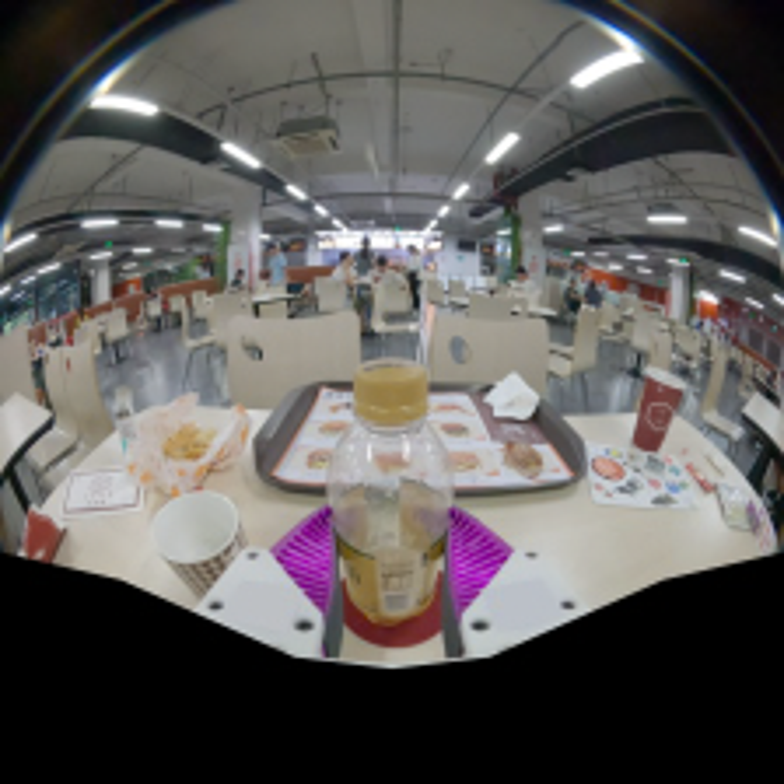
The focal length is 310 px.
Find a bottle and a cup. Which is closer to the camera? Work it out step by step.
Bottle: pixel (390, 477), depth ~ 9.9 cm
Cup: pixel (197, 533), depth ~ 18.1 cm
Comparison: 9.9 < 18.1
Closer: bottle
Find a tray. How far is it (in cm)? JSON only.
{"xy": [281, 428], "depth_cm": 39.0}
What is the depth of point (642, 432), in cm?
36.7
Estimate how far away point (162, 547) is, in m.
0.148
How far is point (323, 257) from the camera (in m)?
6.945
